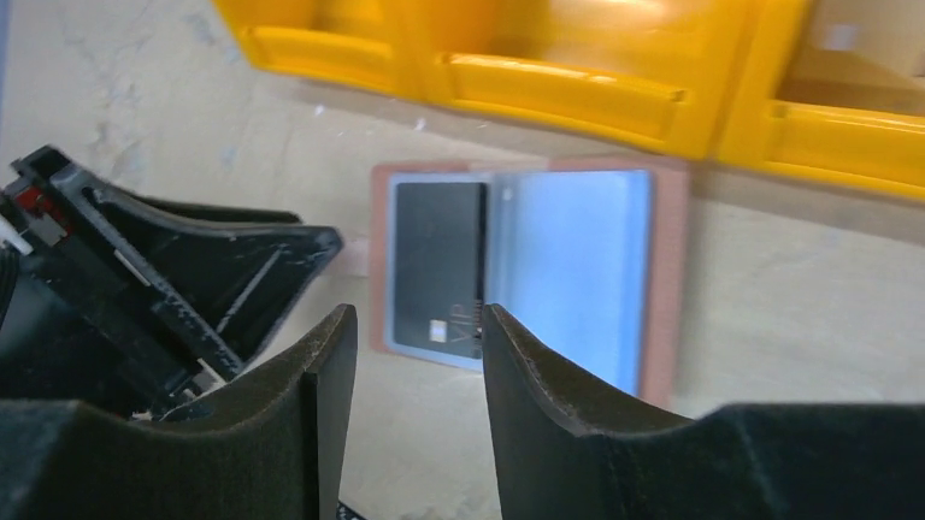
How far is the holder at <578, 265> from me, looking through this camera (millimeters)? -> 230 mm, roughly.
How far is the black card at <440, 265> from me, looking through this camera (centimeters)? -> 26.5 cm.
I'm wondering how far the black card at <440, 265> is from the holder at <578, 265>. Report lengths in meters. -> Close to 0.069 m.
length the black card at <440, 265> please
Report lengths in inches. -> Roughly 3.4 in at its longest.
